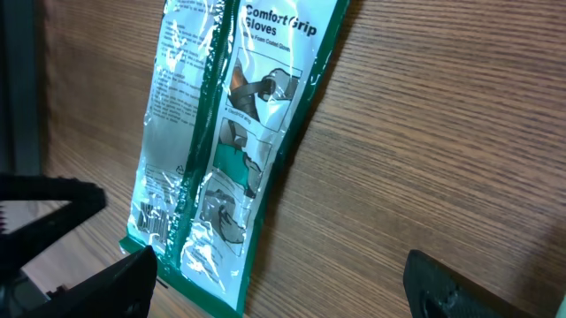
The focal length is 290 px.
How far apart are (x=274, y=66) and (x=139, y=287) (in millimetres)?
129

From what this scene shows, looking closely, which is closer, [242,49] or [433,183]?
[433,183]

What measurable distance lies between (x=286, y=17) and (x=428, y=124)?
9.4cm

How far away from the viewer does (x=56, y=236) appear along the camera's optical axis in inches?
7.53

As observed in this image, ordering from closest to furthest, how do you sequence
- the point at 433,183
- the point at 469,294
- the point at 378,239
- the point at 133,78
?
1. the point at 469,294
2. the point at 433,183
3. the point at 378,239
4. the point at 133,78

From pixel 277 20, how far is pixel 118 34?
0.18 metres

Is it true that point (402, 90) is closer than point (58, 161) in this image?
Yes

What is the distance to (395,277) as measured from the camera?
16.6cm

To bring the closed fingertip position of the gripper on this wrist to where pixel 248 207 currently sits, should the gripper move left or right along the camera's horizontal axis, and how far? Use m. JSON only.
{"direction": "left", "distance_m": 0.021}

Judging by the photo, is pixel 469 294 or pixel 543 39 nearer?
pixel 469 294

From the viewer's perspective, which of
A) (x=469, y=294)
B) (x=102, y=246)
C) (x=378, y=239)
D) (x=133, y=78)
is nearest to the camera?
(x=469, y=294)

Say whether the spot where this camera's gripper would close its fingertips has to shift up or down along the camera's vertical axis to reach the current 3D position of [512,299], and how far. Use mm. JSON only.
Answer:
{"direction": "down", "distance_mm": 34}

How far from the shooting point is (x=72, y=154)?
338 mm

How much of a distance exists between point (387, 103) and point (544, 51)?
0.06 metres

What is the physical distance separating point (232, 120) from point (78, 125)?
23.3 cm

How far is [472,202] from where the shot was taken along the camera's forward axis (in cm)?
14.0

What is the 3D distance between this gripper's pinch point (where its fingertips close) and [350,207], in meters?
0.09

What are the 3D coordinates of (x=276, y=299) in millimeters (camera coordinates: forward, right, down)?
(214, -3, 106)

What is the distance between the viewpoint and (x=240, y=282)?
8.34 inches

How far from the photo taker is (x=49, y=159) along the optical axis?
1.220 feet

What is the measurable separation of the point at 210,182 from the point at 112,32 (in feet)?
0.57

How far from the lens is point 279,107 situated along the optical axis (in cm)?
16.8

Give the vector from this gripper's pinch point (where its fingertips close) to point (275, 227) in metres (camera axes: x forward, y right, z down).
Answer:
(0.109, -0.003, 0.014)

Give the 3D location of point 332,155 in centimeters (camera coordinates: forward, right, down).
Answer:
(17.3, 3.2, -0.2)

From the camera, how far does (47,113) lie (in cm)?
35.3

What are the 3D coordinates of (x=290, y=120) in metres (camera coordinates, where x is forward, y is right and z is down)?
(0.168, 0.006, -0.022)

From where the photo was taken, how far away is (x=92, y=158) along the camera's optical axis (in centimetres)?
31.6
